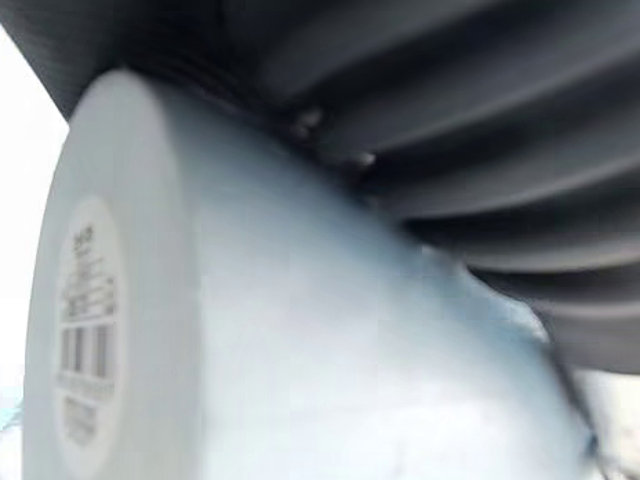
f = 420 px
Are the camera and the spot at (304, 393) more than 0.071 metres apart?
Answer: No
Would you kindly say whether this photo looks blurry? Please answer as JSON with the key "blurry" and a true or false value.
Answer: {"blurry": true}
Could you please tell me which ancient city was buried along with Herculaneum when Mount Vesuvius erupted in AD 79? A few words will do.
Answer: Pompeii
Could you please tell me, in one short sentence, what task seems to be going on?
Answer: A rounded, pale object seems to be being handled or approached up close.
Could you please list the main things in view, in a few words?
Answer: Pale rounded object, oval printed label, dark ribbed surface
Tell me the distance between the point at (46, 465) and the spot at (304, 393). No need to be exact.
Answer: 0.06 metres
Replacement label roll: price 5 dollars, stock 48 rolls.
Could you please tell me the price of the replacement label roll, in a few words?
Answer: 5 dollars
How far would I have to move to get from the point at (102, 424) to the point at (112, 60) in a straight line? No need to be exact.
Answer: 0.06 metres
